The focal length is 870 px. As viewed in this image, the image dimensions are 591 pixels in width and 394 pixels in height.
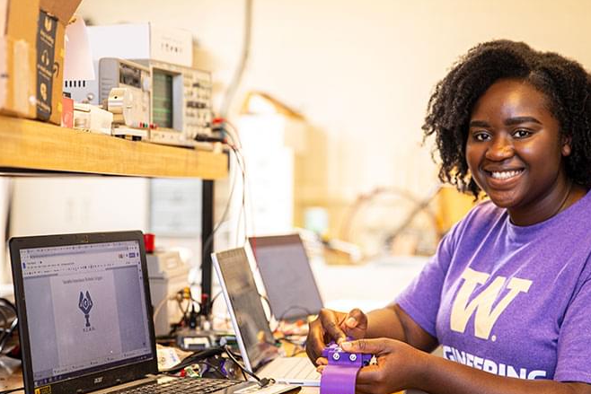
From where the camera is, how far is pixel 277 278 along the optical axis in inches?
96.6

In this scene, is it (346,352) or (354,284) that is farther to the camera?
(354,284)

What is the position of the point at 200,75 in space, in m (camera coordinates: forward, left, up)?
(2.18, 0.24, 0.30)

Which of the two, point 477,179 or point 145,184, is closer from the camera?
point 477,179

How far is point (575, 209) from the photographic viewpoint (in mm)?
1690

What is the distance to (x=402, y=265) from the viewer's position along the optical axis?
14.1ft

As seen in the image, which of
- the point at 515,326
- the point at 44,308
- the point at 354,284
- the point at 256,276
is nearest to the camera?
the point at 44,308

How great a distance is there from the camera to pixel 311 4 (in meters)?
5.37

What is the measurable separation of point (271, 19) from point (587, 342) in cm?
421

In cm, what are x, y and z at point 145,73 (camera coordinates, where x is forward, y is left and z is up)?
(194, 33, 28)

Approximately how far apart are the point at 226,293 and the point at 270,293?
594 mm

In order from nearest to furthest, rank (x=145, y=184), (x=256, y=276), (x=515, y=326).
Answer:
(x=515, y=326)
(x=256, y=276)
(x=145, y=184)

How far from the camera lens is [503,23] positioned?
17.2ft

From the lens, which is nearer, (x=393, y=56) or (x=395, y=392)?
(x=395, y=392)

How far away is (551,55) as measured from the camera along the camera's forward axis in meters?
1.80

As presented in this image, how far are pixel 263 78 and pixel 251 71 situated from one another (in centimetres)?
9

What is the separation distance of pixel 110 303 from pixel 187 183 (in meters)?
3.82

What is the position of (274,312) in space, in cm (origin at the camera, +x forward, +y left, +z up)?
(237, 6, -31)

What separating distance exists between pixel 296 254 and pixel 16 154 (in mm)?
1517

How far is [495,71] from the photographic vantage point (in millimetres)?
1790

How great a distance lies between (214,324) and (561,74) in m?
1.12

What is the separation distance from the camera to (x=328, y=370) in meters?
1.43

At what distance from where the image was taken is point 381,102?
5337 millimetres
